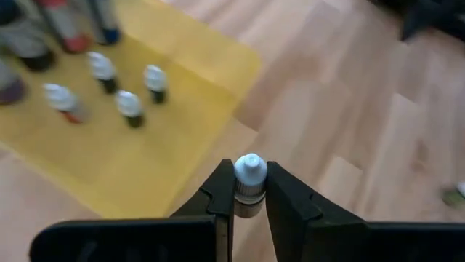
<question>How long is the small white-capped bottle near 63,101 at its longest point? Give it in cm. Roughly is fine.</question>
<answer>Approximately 5 cm</answer>
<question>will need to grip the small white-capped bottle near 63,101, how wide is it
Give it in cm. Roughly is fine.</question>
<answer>Approximately 2 cm</answer>
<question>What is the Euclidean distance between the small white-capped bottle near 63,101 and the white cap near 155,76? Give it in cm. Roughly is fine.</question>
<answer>Approximately 8 cm</answer>
